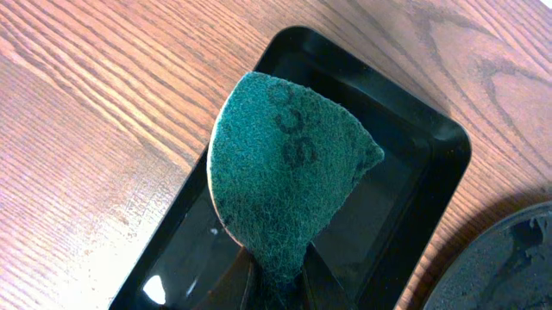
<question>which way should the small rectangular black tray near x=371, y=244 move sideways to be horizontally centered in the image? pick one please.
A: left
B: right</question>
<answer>A</answer>
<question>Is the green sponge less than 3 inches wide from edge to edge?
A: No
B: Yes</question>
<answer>B</answer>
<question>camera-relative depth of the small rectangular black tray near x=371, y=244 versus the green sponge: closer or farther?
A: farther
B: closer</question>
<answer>A</answer>
